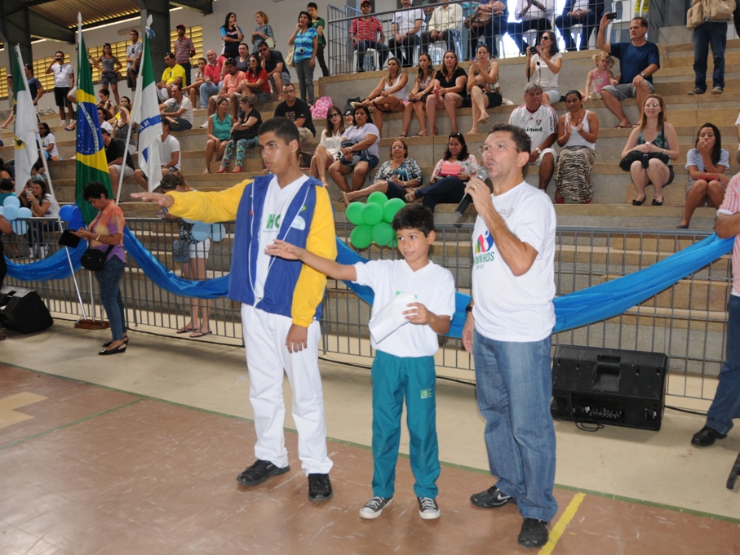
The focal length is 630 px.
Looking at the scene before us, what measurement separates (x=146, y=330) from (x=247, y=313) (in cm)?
466

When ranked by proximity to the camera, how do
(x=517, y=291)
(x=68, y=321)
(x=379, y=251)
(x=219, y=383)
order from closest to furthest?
(x=517, y=291), (x=219, y=383), (x=379, y=251), (x=68, y=321)

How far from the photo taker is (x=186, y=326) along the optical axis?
766cm

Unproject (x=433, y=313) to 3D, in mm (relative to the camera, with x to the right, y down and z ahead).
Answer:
(322, 179, 3196)

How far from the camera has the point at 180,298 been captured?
8350 millimetres

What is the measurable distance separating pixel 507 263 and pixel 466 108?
24.5 feet

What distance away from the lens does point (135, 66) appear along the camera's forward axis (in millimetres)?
15715

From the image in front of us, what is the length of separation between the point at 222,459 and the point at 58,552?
1194 millimetres

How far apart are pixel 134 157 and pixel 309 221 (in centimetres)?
1065

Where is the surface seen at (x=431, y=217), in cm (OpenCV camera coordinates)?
(32, -31, 331)

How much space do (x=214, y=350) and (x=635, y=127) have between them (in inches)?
217

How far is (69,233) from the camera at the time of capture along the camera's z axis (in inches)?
271

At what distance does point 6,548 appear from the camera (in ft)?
10.4

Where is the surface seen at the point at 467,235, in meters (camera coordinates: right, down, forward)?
(1.14, -0.49, 7.38)

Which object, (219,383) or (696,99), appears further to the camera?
(696,99)

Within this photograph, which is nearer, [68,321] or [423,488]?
[423,488]

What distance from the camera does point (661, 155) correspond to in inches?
279

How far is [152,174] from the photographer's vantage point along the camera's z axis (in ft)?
24.7

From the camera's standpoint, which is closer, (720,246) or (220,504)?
(220,504)

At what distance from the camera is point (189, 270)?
7.14 meters

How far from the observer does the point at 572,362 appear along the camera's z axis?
4.63 meters

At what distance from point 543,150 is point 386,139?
8.59 ft

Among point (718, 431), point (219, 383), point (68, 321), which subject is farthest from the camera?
point (68, 321)
